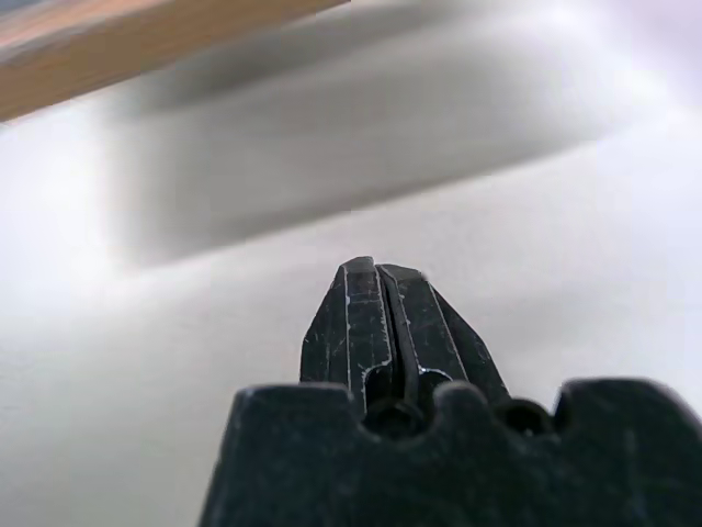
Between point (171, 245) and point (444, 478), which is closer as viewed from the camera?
point (444, 478)

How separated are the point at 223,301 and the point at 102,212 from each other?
0.067 metres

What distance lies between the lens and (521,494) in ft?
0.162

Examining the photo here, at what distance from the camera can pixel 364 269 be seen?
88mm

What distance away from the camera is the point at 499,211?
17.9 centimetres

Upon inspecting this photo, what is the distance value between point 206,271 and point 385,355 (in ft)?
0.378

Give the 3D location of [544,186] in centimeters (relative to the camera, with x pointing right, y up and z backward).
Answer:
(8.6, 3.3, -18.5)

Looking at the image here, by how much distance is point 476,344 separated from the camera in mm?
70

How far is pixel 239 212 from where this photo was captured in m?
0.178

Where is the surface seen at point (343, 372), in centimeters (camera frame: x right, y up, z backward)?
(0.0, -1.6, -6.4)

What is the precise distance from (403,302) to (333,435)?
29 mm

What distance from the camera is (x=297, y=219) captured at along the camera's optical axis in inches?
6.96

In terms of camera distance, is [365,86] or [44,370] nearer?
[44,370]

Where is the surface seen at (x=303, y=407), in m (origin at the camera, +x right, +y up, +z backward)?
(-0.005, -0.018, -0.055)

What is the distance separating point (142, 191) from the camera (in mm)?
181

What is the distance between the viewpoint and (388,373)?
0.212 feet

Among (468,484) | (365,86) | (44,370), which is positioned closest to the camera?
(468,484)

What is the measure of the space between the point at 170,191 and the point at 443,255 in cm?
11.6

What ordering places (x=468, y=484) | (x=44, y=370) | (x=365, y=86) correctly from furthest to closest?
1. (x=365, y=86)
2. (x=44, y=370)
3. (x=468, y=484)

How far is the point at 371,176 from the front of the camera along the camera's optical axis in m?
0.187

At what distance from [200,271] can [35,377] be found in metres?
0.063

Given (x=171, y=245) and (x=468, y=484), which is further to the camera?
(x=171, y=245)
